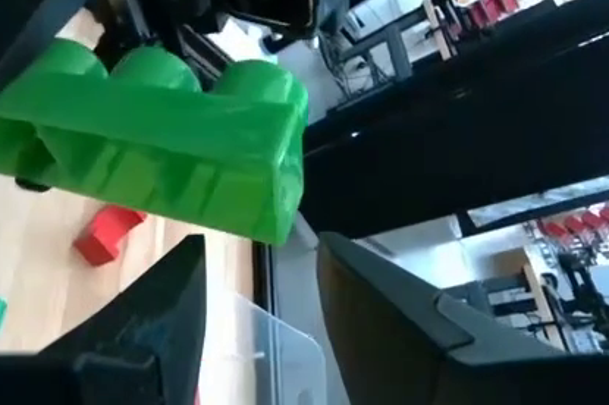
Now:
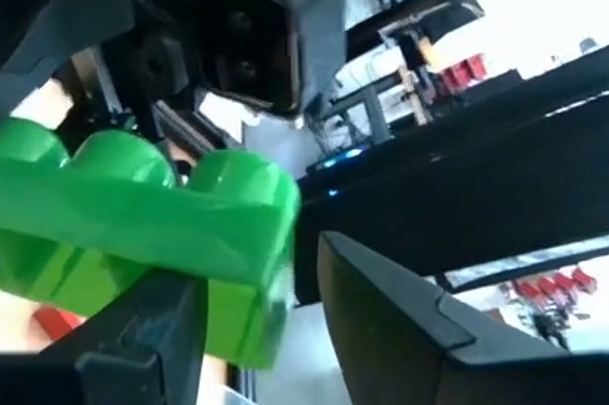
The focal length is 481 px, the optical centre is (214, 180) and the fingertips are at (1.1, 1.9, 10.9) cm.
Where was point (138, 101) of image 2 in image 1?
[165, 26]
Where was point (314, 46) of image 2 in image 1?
out of view
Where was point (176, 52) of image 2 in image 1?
out of view
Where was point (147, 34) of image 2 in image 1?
out of view
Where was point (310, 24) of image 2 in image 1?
out of view
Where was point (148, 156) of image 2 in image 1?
[178, 68]
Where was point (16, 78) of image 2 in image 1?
[61, 0]
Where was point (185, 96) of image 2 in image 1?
[208, 19]
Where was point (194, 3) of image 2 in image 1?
out of view
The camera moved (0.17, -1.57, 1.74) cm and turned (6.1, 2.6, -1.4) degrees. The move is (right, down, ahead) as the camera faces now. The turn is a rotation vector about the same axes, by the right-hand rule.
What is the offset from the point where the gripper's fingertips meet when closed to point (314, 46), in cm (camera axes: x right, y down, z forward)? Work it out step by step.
Match in image 1: out of view, so can't triangulate
Estimated depth ~ 15.1 cm
Right of the camera = (x - centre x) * depth / focal length = (314 - 214) * 15.1 / 481 = 3.1 cm
Down from the camera = (y - centre y) * depth / focal length = (46 - 180) * 15.1 / 481 = -4.2 cm
Offset = (right, down, depth) - fingertips = (3.1, -4.2, 15.1) - (1.1, 1.9, 10.9) = (2.0, -6.1, 4.2) cm
Would the fingertips close on that exact spot? no
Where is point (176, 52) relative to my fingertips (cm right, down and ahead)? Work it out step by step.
Match in image 1: out of view, so can't triangulate
Estimated depth ~ 16.2 cm
Right of the camera = (x - centre x) * depth / focal length = (176 - 214) * 16.2 / 481 = -1.3 cm
Down from the camera = (y - centre y) * depth / focal length = (52 - 180) * 16.2 / 481 = -4.3 cm
Offset = (right, down, depth) - fingertips = (-1.3, -4.3, 16.2) - (1.1, 1.9, 10.9) = (-2.4, -6.2, 5.3) cm
Would the fingertips close on that exact spot? no
